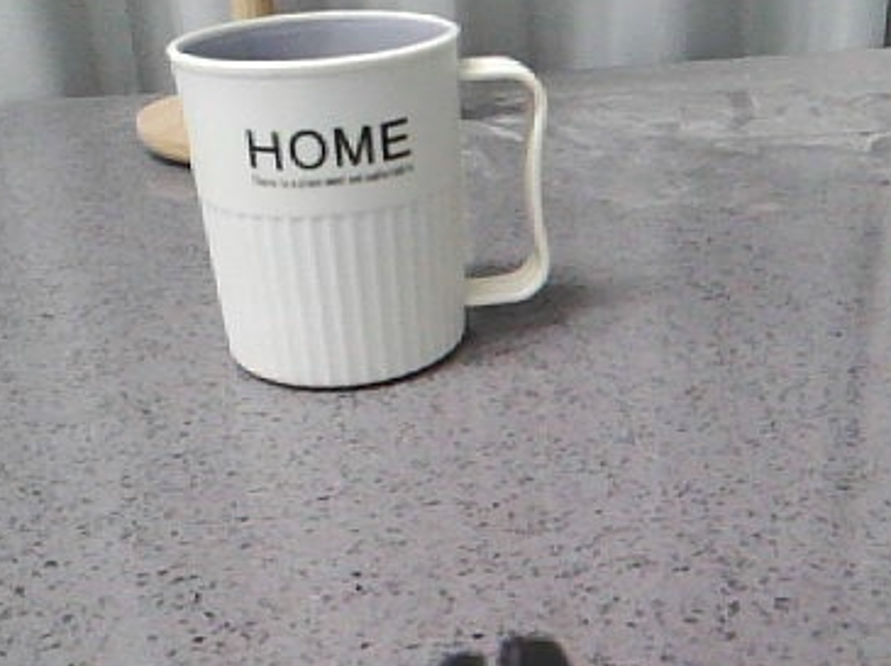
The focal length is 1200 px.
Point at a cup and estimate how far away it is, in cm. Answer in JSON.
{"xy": [338, 198], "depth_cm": 33.2}
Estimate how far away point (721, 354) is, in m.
0.376
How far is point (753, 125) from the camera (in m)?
0.620
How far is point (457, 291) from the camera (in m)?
0.377
